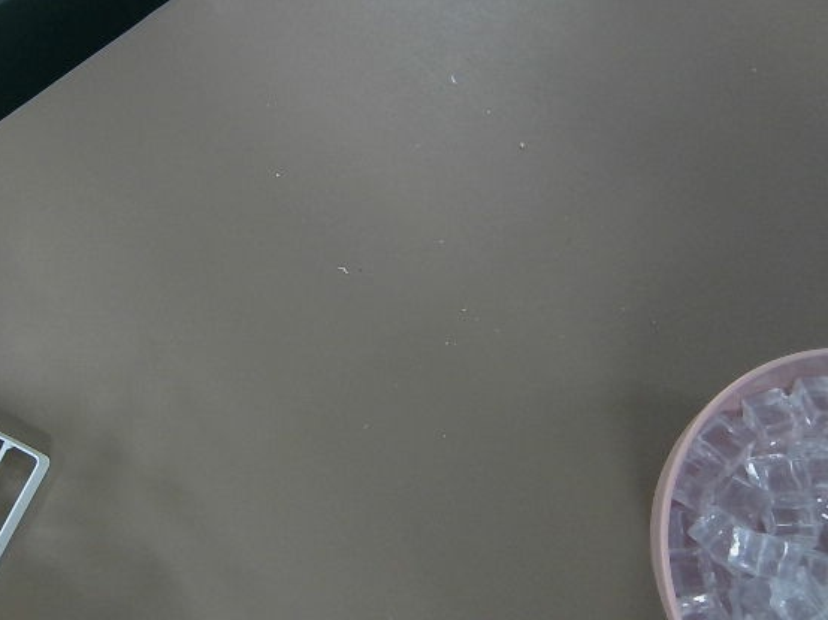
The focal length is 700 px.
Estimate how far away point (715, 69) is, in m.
0.496
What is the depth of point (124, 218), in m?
0.494
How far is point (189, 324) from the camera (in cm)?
46.6
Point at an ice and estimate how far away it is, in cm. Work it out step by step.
Position in the image: (770, 411)
Edges: (762, 392), (786, 448)
Apparent span = √((786 − 762)² + (448 − 392)²) = 61 px
Physical span ≈ 3.2 cm
Distance = focal length × physical span ÷ apparent span = 700 × 3.2 ÷ 61 = 36.7 cm
